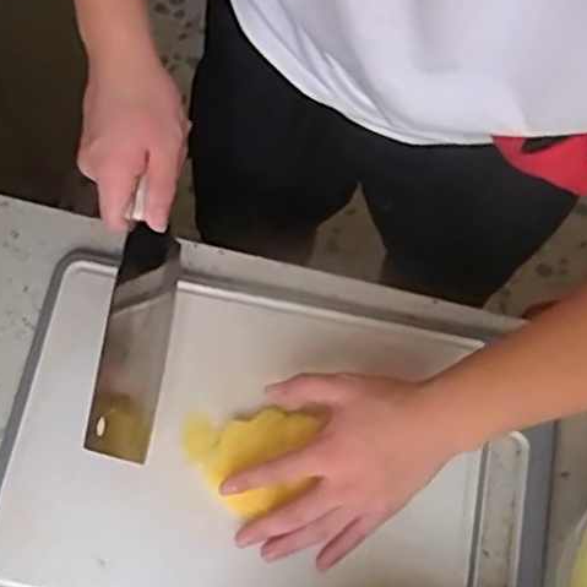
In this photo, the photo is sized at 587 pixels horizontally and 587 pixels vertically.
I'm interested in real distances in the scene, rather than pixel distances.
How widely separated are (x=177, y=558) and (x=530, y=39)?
432mm

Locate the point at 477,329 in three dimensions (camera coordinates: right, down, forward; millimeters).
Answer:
(150, 30, 634)

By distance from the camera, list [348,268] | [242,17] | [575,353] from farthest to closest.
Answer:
1. [348,268]
2. [242,17]
3. [575,353]

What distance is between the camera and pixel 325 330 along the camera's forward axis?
64.3cm

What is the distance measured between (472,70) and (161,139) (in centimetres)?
22.0

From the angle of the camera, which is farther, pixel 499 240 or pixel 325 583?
pixel 499 240

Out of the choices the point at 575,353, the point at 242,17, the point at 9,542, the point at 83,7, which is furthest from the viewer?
the point at 242,17

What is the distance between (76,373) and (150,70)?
0.821 feet

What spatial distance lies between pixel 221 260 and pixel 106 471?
20.1 cm

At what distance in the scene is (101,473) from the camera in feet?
1.937

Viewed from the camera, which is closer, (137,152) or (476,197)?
(137,152)

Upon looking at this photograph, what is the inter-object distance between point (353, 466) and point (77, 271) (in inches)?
11.18

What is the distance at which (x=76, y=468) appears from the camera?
1.926 feet

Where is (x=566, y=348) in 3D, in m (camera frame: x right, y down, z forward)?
(0.156, 0.032, 0.448)

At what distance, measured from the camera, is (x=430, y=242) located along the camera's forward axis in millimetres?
850

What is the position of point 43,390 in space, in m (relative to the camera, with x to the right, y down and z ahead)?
(-0.202, 0.078, 0.605)

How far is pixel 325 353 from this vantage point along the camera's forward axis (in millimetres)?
638

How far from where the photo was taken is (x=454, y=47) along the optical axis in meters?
0.396

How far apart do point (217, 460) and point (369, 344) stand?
0.158m

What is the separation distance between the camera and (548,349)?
17.96 inches

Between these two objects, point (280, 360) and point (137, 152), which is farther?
point (280, 360)

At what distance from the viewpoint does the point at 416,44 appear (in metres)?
0.407

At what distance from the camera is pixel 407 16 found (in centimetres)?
39.2
